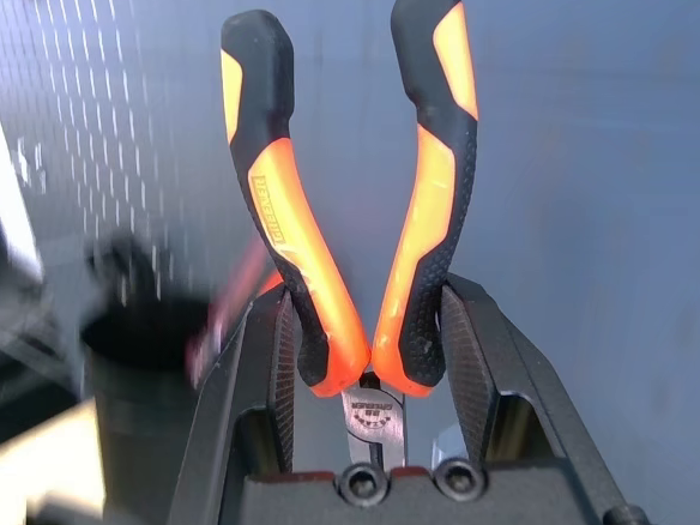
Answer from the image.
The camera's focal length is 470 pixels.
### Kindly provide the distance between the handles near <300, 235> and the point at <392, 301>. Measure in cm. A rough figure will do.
3 cm

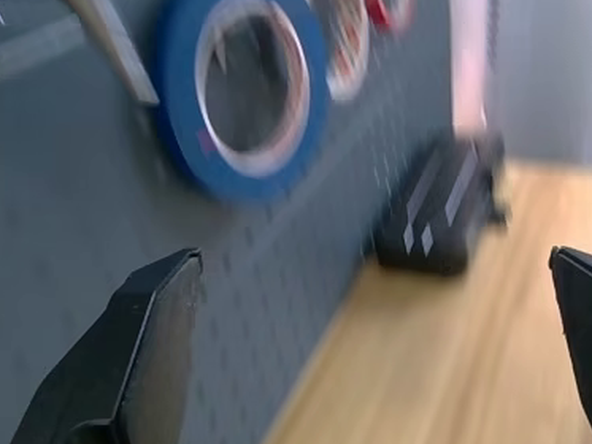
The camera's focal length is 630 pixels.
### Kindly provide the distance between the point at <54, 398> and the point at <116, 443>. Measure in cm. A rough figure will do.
1 cm

